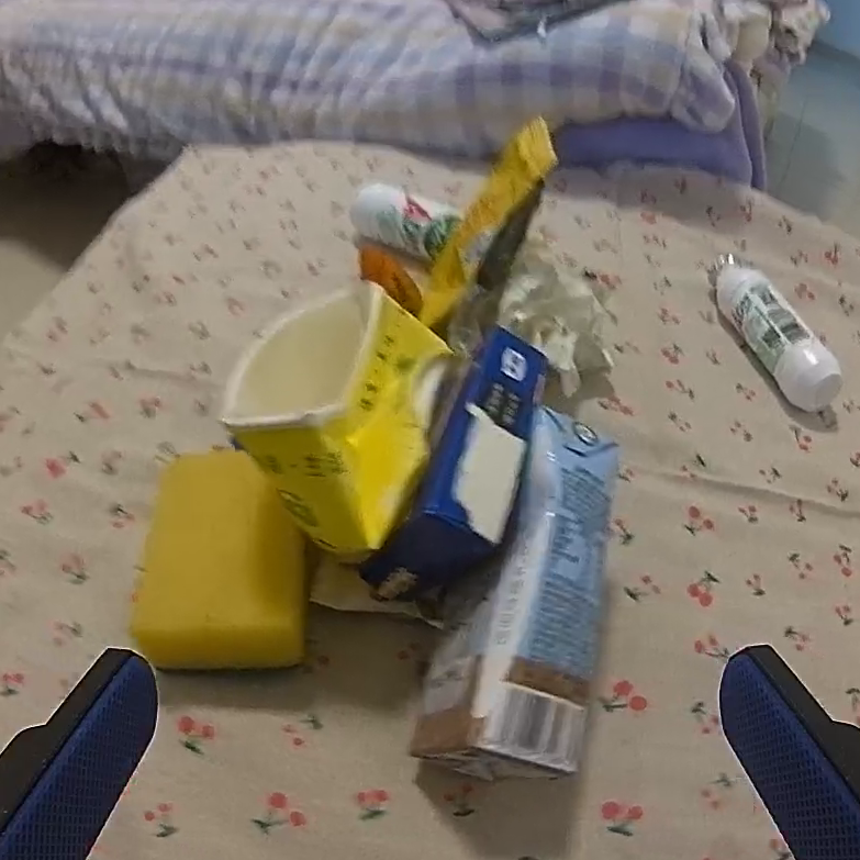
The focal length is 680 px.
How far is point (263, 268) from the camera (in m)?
0.407
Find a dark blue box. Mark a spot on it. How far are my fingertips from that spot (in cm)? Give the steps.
Where the fingertips would meet: pixel (447, 649), depth ≈ 12.9 cm
Dark blue box: pixel (469, 458), depth ≈ 21.1 cm
Ahead = object depth - fingertip depth = 21.1 - 12.9 = 8.2 cm
Right of the fingertips ≈ 0.7 cm
Down from the fingertips ≈ -3.8 cm
Total distance = √(ahead² + right² + down²) = √(8.2² + 0.7² + (-3.8)²) = 9.1 cm
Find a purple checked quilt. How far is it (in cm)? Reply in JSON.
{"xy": [326, 41], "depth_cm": 56.5}
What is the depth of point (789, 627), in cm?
26.0
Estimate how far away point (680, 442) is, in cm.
32.6
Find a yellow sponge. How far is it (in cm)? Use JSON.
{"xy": [219, 568], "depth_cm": 22.8}
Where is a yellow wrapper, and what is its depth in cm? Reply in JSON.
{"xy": [493, 216], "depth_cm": 32.8}
